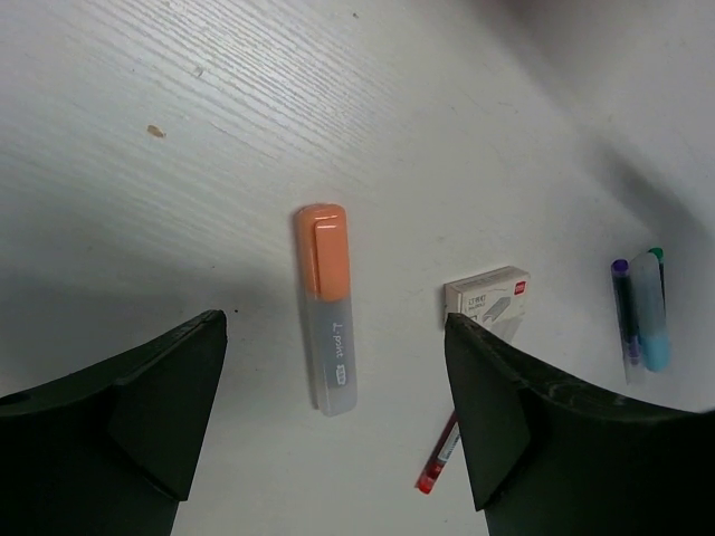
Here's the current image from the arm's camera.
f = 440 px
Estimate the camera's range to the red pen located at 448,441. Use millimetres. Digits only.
304
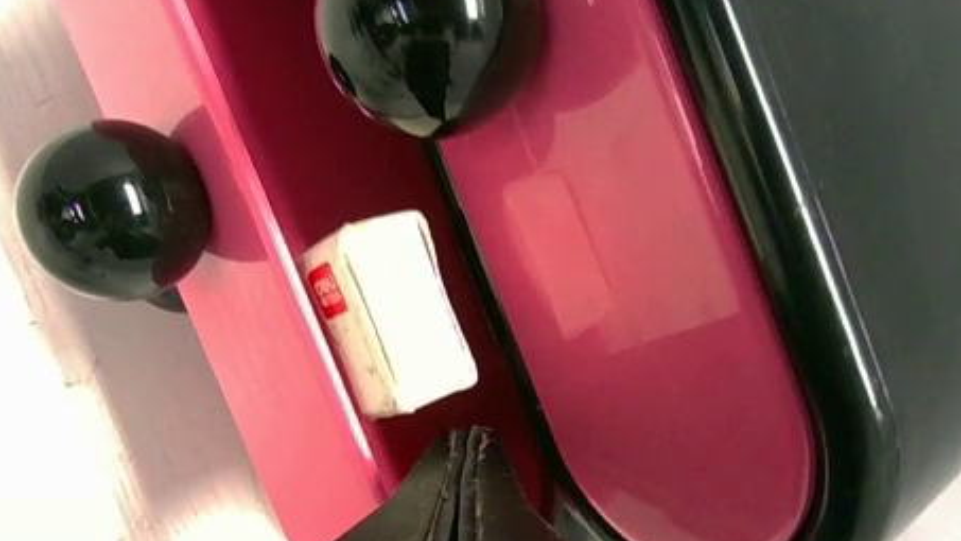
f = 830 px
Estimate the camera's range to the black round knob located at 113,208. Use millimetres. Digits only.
134
